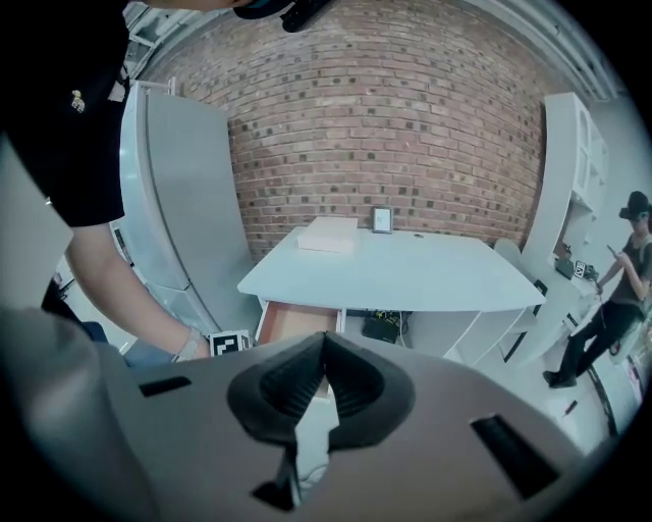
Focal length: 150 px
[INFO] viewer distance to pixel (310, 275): 51.0 cm
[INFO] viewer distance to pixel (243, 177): 84.0 cm
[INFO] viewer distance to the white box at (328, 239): 62.4 cm
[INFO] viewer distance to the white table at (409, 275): 48.8 cm
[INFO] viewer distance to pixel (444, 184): 68.3 cm
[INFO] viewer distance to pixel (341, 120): 62.3 cm
